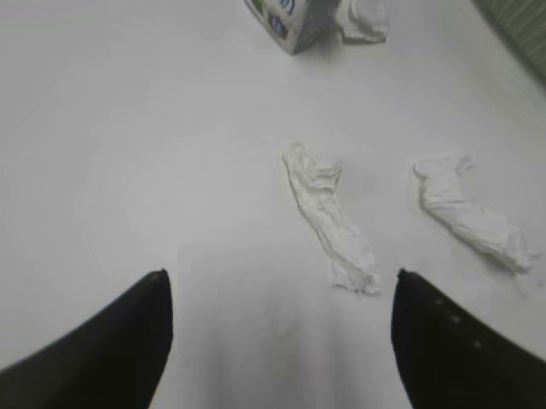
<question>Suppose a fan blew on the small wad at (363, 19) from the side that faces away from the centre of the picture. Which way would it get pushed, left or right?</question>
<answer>left</answer>
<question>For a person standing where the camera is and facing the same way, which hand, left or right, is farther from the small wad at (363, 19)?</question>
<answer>left</answer>
